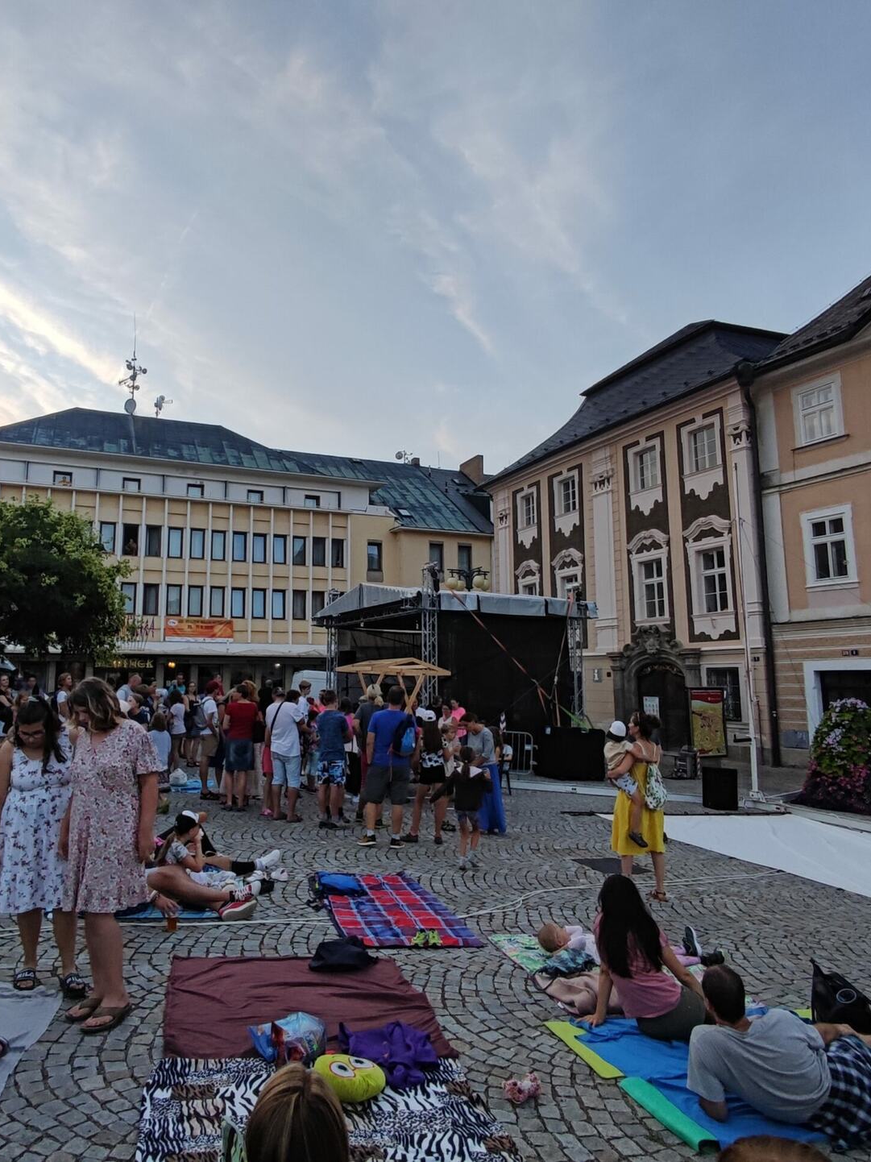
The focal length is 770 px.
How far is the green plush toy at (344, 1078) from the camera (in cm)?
353.7
